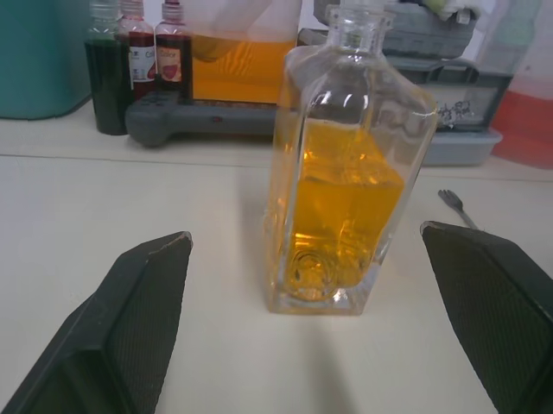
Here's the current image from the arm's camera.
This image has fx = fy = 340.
Of the two, the spot at pixel 240,387 and the spot at pixel 365,248, the farther is the spot at pixel 365,248.
The picture puts the spot at pixel 357,72 at a depth of 0.135m.
The spot at pixel 528,98 lies at roughly 0.372m from the camera.
The spot at pixel 351,175 lies at a distance from the spot at pixel 365,248 of about 0.039m.
A string stretched from the spot at pixel 240,387 to the spot at pixel 357,72 would measure 0.136m.
In this image, the depth of the spot at pixel 143,386 is roughly 0.065m.
The spot at pixel 488,289 lies at roughly 0.071m from the camera.
